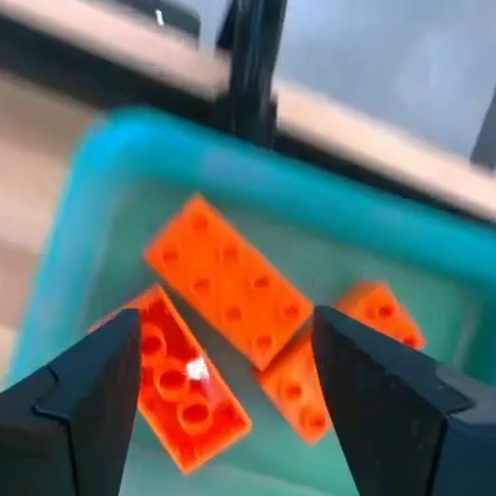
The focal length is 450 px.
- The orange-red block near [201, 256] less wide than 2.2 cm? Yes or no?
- No
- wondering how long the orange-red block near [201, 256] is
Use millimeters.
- 65 mm
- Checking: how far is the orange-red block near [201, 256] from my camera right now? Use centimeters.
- 17.0 cm
